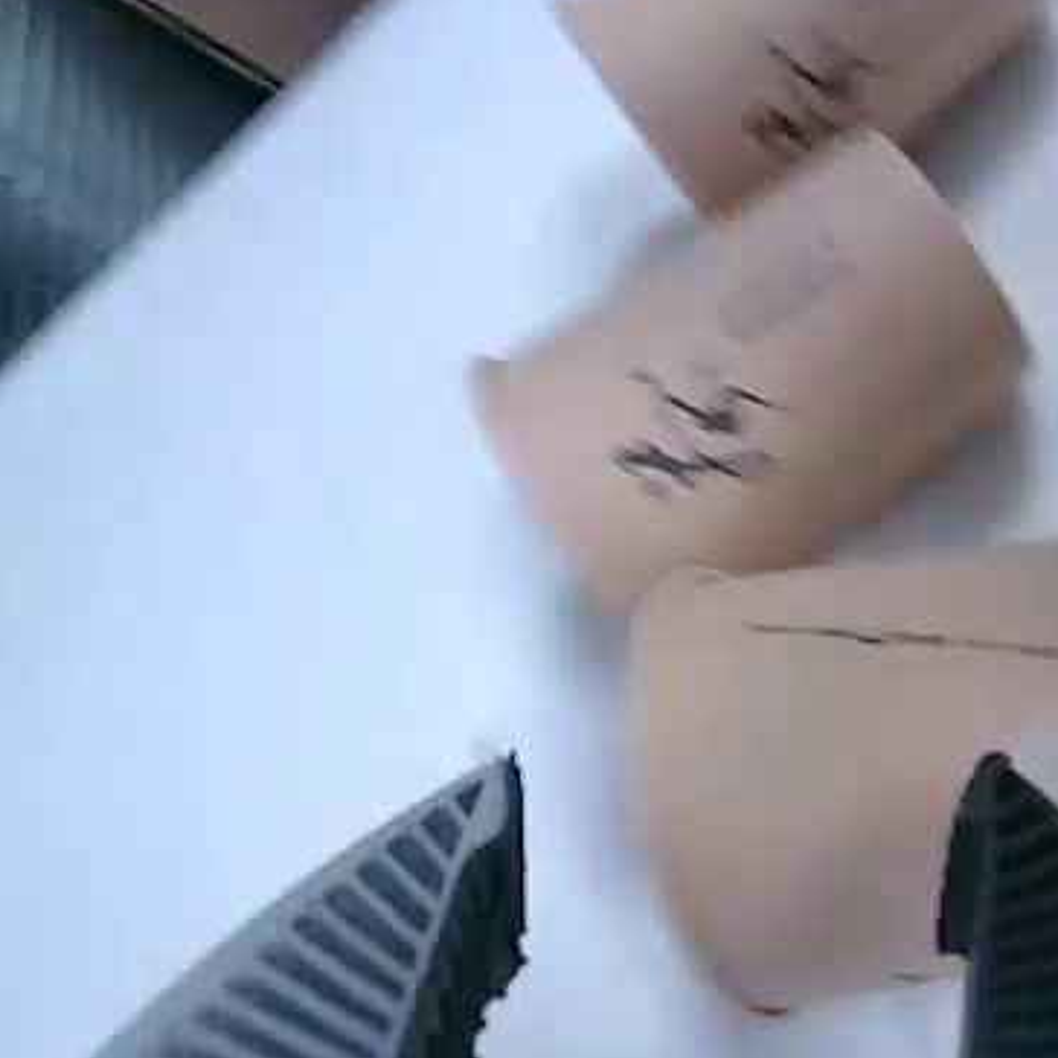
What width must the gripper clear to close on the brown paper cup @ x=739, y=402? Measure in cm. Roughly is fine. 5 cm.
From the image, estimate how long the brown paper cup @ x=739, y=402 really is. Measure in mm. 81 mm.
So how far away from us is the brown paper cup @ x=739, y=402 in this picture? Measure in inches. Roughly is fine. 8 in.
